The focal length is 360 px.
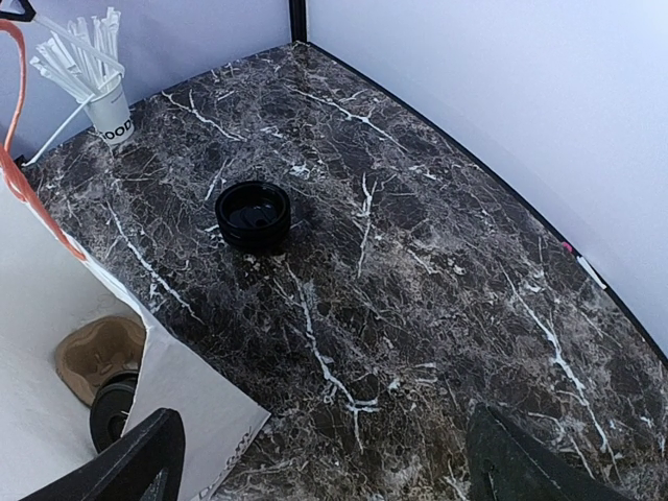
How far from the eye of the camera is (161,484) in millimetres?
78

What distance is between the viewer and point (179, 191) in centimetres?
49.5

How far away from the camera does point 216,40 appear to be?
0.698m

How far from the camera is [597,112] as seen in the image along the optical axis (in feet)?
1.084

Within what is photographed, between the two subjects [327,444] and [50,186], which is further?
[50,186]

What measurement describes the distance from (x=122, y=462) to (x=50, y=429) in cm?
22.0

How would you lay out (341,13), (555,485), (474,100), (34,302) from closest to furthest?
(555,485) < (34,302) < (474,100) < (341,13)

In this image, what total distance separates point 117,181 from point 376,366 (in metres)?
0.485

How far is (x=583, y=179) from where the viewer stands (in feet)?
1.291

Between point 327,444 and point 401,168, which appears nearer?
point 327,444

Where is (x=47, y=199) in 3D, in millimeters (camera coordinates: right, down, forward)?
(-490, -91, 499)

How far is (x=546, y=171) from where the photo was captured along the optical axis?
0.444 meters

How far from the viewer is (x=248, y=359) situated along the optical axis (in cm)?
36.4

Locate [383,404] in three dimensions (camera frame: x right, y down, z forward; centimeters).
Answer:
(6.0, 15.5, 33.7)

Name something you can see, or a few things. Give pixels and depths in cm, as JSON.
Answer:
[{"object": "takeout coffee", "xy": [116, 412], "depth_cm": 20.4}]

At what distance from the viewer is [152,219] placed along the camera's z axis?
46.8 centimetres

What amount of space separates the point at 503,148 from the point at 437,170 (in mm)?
117

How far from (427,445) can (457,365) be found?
0.093 meters
